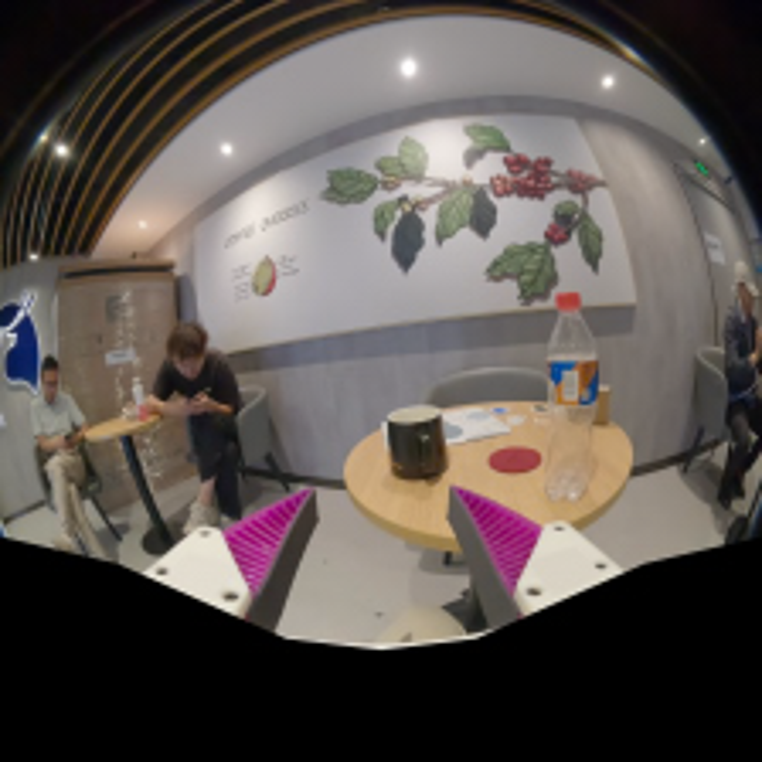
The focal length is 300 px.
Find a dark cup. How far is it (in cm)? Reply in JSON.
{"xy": [416, 440], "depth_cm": 42.7}
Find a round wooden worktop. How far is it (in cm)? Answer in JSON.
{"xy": [426, 508], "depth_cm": 36.1}
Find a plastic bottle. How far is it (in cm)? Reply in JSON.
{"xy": [573, 352], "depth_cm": 26.3}
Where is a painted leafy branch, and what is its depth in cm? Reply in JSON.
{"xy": [471, 199], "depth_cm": 125.6}
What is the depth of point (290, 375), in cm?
191.3
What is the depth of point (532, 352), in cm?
137.1
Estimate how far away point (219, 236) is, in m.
1.85
